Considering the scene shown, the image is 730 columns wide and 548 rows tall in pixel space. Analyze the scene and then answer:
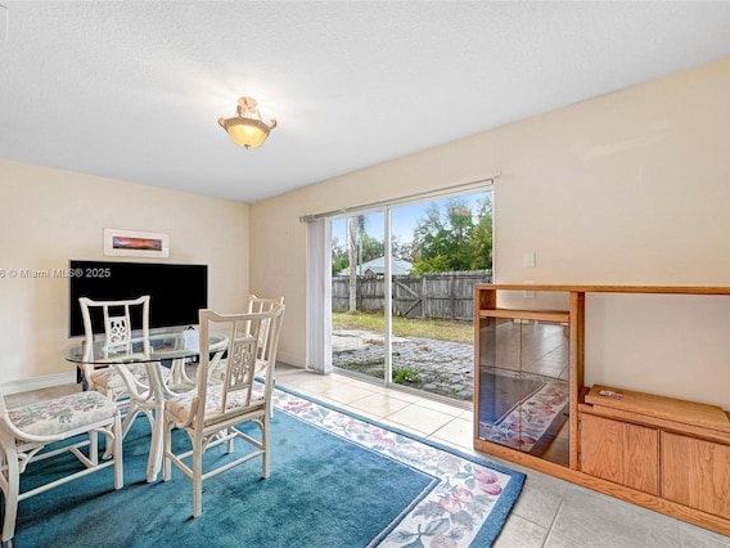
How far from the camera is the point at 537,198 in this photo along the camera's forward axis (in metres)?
2.65

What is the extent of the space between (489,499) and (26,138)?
4567 mm

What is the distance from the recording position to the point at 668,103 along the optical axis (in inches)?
84.7

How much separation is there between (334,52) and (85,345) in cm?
254

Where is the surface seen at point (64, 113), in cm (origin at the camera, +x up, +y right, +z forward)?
(122, -230, 250)

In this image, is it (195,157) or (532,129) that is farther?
(195,157)

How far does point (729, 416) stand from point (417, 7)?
2668 mm

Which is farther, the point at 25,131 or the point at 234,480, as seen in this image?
the point at 25,131

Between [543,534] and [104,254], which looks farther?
[104,254]

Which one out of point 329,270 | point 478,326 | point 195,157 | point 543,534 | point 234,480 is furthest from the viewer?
point 329,270

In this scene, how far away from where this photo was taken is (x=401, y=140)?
310 centimetres

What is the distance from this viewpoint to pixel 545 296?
257 cm

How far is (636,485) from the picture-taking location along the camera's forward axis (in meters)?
1.86

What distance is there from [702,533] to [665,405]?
22.9 inches

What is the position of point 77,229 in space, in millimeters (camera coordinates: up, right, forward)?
(523, -3387, 3863)

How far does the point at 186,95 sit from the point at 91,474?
2.52 metres

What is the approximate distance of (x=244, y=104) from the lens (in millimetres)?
2327

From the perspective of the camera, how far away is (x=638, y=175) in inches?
87.9

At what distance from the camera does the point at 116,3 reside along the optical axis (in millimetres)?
1537

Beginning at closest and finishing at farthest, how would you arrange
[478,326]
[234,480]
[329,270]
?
[234,480]
[478,326]
[329,270]

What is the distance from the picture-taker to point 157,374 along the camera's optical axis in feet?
6.35

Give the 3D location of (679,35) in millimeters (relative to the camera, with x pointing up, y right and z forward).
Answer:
(1253, 1648, 1802)

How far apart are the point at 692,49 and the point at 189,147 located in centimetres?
373
